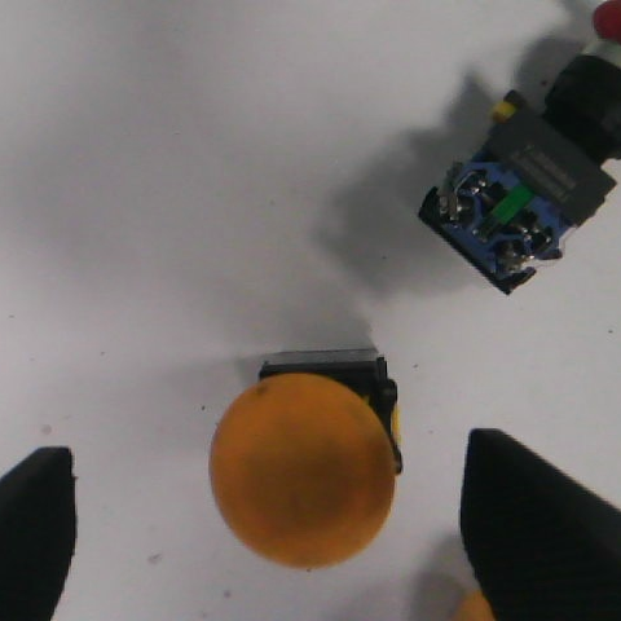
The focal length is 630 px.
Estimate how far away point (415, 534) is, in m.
0.206
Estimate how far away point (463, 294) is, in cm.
19.8
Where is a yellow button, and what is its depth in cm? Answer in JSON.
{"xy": [302, 452], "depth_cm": 12.9}
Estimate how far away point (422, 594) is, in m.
0.207
